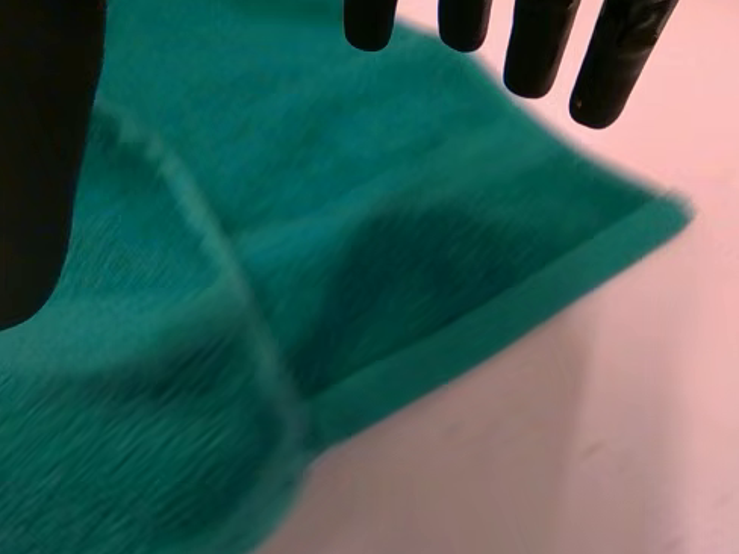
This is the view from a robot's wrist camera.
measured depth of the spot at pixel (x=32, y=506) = 161 millimeters
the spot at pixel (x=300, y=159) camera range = 271 millimeters
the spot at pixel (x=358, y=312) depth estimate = 220 millimeters
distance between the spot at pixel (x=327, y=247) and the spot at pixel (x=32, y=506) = 131 millimeters
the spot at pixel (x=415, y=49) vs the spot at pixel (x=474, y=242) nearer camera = The spot at pixel (x=474, y=242)
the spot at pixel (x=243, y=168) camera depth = 264 millimeters
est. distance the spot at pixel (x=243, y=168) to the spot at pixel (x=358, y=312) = 92 millimeters
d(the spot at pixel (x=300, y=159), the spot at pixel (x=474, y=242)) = 87 millimeters
